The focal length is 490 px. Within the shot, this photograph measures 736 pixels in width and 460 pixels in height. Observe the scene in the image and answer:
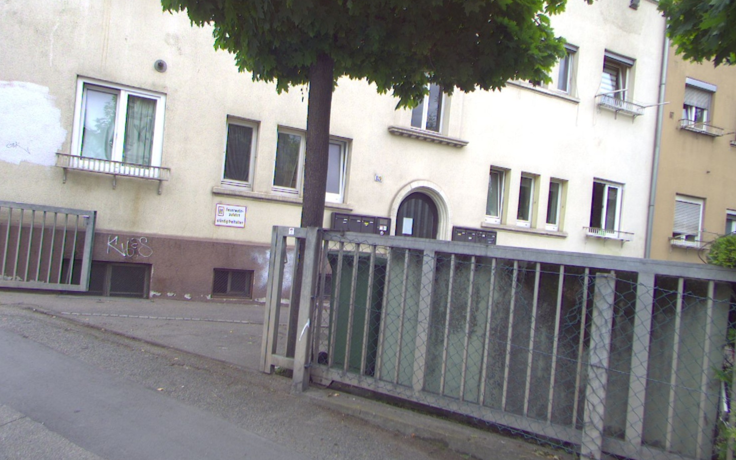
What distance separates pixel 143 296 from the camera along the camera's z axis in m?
7.38

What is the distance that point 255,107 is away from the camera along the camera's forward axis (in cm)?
805

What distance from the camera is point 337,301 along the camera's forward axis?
3.93 meters

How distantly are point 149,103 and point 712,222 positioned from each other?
14.2 m

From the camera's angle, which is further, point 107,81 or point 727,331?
point 107,81

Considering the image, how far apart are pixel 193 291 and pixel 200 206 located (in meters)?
1.28

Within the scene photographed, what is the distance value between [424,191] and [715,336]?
23.0ft

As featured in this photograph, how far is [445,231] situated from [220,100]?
4.85 meters

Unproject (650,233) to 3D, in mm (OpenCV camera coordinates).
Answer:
(7017, 89, 12691)

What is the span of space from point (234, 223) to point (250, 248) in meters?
0.47

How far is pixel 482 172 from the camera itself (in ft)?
33.7

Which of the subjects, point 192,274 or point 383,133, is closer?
point 192,274

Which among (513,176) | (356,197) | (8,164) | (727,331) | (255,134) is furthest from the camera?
(513,176)

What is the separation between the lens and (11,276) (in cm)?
642

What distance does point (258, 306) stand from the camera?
8005 mm

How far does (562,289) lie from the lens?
10.6ft

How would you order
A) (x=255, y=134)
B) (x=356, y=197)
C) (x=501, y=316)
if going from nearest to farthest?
(x=501, y=316)
(x=255, y=134)
(x=356, y=197)

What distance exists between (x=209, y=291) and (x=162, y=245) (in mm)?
998

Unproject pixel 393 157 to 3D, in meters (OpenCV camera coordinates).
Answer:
(0.47, -1.31, 9.31)

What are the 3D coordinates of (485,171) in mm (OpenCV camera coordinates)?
(2410, -1153, 10316)

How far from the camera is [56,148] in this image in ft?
22.1

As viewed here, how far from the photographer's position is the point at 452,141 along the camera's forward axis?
385 inches

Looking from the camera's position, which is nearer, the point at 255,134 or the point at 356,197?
the point at 255,134
